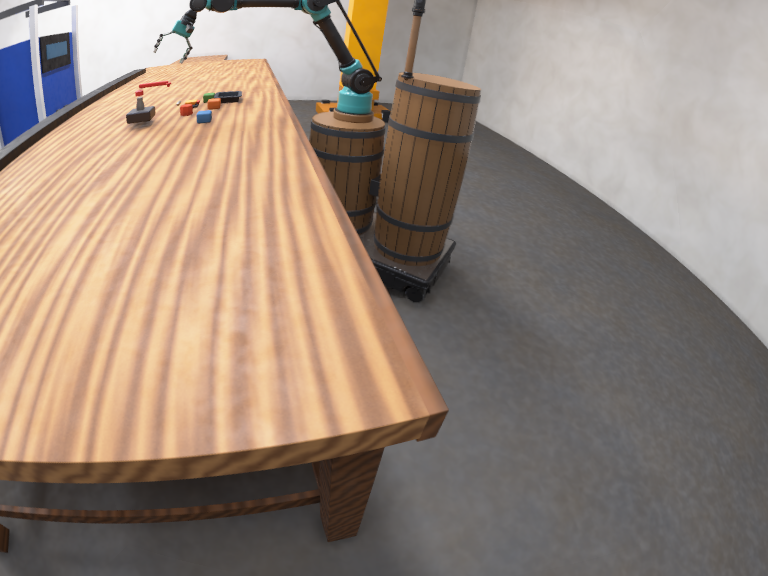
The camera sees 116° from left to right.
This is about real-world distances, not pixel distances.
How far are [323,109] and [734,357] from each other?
197.17 inches

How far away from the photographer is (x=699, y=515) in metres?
1.001

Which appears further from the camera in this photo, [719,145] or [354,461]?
[719,145]

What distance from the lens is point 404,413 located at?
0.439 m

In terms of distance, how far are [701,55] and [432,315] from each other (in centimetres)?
351.5

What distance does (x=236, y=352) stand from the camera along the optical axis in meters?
0.473

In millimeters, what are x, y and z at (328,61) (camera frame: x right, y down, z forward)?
(-858, -3502, 5106)

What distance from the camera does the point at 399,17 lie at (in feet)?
16.183

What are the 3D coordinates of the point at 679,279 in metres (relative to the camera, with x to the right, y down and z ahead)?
(2.545, -0.073, 2.577)

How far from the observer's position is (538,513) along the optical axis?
106.6 cm

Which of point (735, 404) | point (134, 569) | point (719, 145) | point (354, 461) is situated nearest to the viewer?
point (354, 461)

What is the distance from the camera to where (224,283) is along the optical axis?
0.576m

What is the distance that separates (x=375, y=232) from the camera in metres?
1.877

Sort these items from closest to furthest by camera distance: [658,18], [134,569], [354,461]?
[354,461] → [134,569] → [658,18]

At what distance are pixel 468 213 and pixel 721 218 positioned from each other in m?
2.378

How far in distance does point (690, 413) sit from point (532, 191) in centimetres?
255.5

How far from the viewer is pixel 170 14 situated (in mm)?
3796

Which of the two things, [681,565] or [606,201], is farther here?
[606,201]

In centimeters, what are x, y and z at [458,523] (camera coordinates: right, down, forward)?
(23.7, 74.9, 103.1)

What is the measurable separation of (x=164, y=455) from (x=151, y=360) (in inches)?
5.74

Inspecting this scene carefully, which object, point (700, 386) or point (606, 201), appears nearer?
point (700, 386)

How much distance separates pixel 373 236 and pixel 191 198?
127.2cm

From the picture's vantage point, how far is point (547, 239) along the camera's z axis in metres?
2.655
